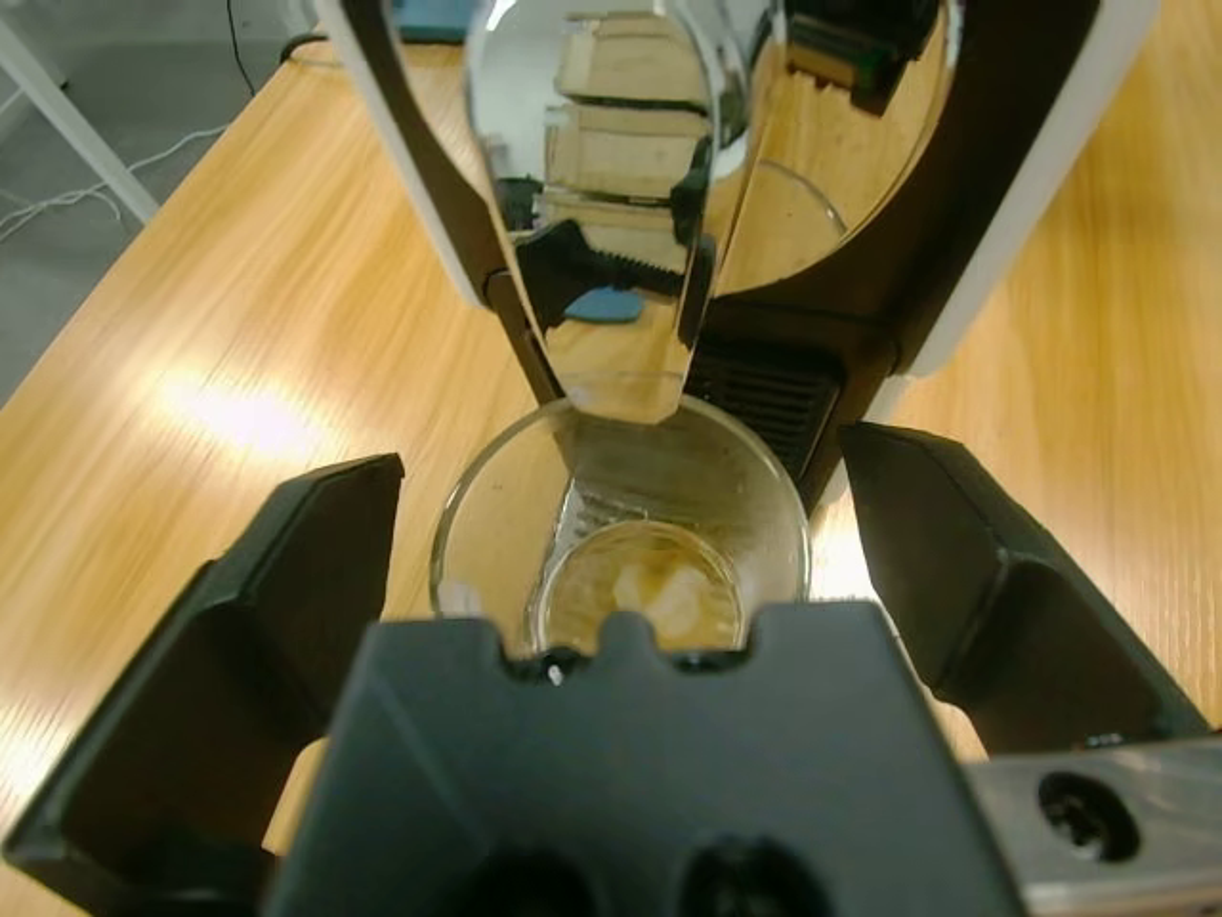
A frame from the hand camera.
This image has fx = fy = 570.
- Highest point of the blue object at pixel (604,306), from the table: 15.7 cm.
